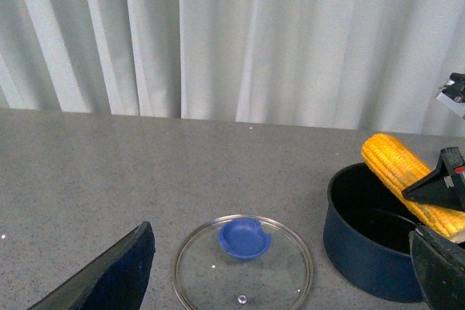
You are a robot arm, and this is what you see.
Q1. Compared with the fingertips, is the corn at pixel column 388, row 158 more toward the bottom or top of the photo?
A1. top

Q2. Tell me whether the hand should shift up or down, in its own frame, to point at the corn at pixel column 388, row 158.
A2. down

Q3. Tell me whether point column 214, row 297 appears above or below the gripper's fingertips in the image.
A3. below

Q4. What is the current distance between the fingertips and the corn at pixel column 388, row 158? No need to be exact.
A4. about 313 mm

